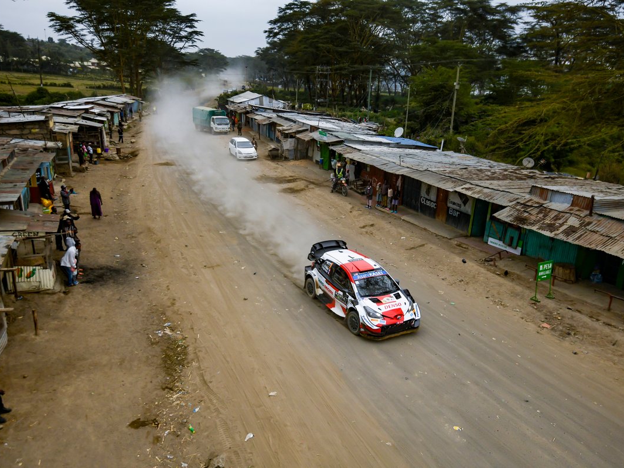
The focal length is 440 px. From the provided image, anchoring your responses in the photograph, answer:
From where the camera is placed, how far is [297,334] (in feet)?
35.0

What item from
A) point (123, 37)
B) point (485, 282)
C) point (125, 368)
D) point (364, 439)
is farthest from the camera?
point (123, 37)

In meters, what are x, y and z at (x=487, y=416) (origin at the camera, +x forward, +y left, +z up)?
(8.10, -3.23, -3.35)

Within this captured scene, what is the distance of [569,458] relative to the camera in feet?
23.7

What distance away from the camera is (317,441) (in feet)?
24.3

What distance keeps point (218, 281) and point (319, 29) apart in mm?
56092

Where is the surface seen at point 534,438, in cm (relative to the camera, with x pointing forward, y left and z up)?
(763, -384, -353)

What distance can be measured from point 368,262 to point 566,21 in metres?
8.93

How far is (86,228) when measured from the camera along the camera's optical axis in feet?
57.5

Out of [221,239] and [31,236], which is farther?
[221,239]

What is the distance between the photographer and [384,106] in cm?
7406

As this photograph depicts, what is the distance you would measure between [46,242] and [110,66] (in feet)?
183

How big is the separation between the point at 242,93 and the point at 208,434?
7018 cm

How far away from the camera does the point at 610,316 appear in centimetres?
1202

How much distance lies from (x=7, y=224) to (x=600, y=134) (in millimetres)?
15776

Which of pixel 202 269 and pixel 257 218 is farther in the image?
pixel 257 218

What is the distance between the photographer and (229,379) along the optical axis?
8.99 m

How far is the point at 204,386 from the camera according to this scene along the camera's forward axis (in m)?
8.77

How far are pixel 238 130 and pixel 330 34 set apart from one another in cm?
2204

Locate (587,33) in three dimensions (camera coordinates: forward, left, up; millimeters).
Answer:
(12093, -7521, 5473)

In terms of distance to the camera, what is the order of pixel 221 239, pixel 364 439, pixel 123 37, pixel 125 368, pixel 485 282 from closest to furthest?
pixel 364 439 → pixel 125 368 → pixel 485 282 → pixel 221 239 → pixel 123 37

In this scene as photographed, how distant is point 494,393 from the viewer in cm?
873
